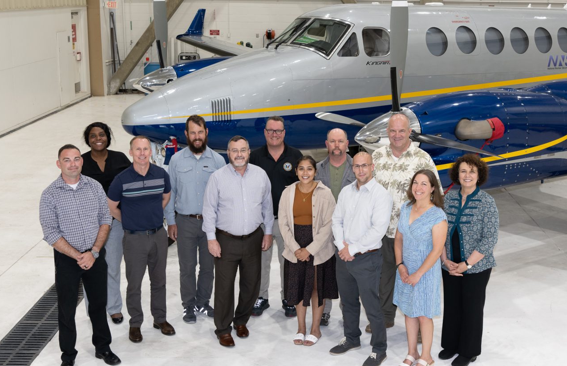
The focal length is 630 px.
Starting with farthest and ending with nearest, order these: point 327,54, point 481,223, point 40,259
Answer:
1. point 327,54
2. point 40,259
3. point 481,223

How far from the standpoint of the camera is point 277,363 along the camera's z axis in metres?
5.28

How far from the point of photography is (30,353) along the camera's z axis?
540 centimetres

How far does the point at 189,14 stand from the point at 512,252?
1566 centimetres

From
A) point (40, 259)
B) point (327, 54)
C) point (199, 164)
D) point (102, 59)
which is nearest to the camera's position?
point (199, 164)

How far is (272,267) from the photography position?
24.7ft

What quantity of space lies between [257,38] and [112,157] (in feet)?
52.1

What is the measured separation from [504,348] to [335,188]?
2054 millimetres

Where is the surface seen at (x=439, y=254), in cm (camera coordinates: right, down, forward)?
(119, 55, 481)

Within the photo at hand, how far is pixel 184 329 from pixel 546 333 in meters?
3.37

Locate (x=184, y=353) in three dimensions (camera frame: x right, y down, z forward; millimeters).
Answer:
(-862, 1479, 5435)

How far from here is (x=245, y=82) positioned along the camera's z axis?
9048 mm

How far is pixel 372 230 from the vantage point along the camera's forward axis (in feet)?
16.3

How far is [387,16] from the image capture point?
991cm

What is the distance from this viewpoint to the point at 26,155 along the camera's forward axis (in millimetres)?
12690

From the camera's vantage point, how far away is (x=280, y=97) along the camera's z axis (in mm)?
9141

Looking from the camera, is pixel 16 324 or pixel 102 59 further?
pixel 102 59

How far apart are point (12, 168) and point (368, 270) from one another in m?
8.80

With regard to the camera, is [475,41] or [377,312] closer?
[377,312]

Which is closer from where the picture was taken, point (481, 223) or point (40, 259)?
point (481, 223)

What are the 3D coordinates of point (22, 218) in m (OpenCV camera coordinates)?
(-3.70, 0.51, 8.89)

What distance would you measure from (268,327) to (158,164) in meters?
3.49

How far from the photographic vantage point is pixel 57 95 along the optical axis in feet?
59.4
